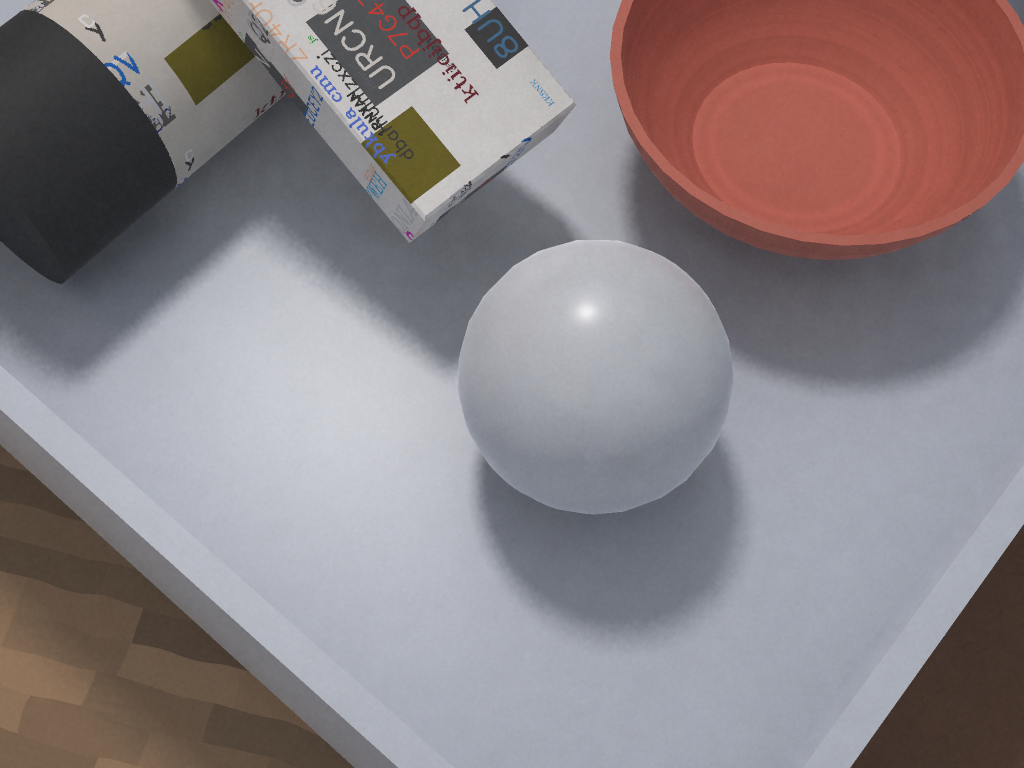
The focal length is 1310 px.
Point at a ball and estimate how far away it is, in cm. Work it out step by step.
Position in the image: (595, 376)
Opposite edges: (458, 377), (732, 377)
Span in the image = 732 − 458 = 274 px
Real span ≈ 6.4 cm
Depth = focal length × real span / span in the image = 1310 × 6.4 / 274 = 30.6 cm
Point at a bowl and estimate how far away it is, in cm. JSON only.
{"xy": [824, 115], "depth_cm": 39.3}
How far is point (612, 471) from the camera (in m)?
0.295
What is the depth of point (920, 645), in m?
0.252
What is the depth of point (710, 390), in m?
0.298
